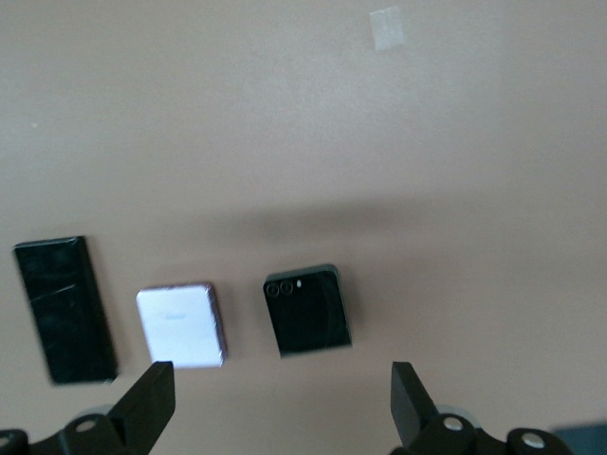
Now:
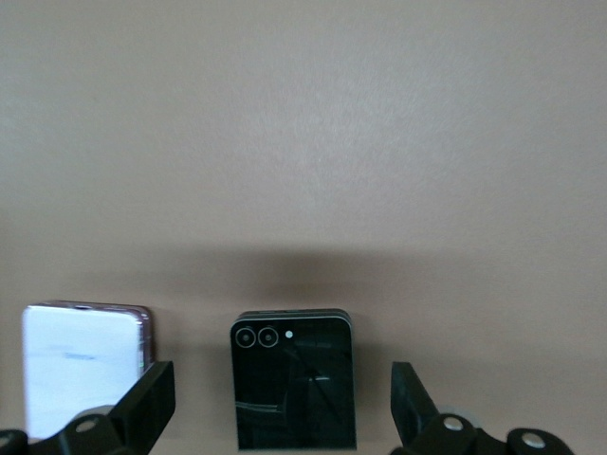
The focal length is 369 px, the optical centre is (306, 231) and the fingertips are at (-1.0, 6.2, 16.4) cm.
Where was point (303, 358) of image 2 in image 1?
[310, 297]
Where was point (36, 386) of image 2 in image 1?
[154, 338]
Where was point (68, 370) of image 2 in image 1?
[170, 326]
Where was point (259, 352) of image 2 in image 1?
[282, 298]
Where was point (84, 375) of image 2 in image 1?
[180, 328]
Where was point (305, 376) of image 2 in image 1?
[314, 308]
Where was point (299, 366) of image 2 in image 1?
[308, 302]
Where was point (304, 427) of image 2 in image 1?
[318, 337]
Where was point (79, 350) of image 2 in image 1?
[174, 313]
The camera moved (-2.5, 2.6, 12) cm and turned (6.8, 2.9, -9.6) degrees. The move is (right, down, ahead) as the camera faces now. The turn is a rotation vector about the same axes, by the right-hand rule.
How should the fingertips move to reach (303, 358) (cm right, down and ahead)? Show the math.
In image 1: (310, 297)
Lens distortion: small
Corrected for the turn = (310, 297) rotated by (-6.8, -2.9, 9.6) degrees = (276, 341)
Shift in x = 276 - 303 = -27 px
Pixels from centre = 276 - 306 = -30 px
Depth = (focal length * move right - pixels from centre * move ahead) / shift = (369 * (-2.5) - (-30) * 12) / (-27) = (-922.5 - (-360)) / (-27) = -562.5 / (-27) = 20.8 cm
Right of the camera = (x - centre x) * depth / focal length = (303 - 306) * 20.8 / 369 = -0.2 cm
Down from the camera = (y - centre y) * depth / focal length = (358 - 231) * 20.8 / 369 = 7.2 cm
From the fingertips = (right, down, depth) - fingertips = (-0.2, 7.2, 20.8) - (-1.0, 6.2, 16.4) = (0.8, 1.0, 4.4) cm
Between the fingers? no
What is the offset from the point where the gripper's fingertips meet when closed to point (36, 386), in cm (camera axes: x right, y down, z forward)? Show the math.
In image 1: (154, 338)
Lens distortion: small
Corrected for the turn = (154, 338) rotated by (-6.8, -2.9, 9.6) degrees = (105, 360)
Shift in x = 105 - 36 = 69 px
Pixels from centre = 105 - 306 = -201 px
Depth = (focal length * move right - pixels from centre * move ahead) / shift = (369 * (-2.5) - (-201) * 12) / 69 = (-922.5 - (-2412)) / 69 = 1489.5 / 69 = 21.6 cm
Right of the camera: about -16.0 cm
Down from the camera: about 9.2 cm
From the fingertips = (right, down, depth) - fingertips = (-16.0, 9.2, 21.6) - (-1.0, 6.2, 16.4) = (-15.0, 3.0, 5.2) cm
Between the fingers? no
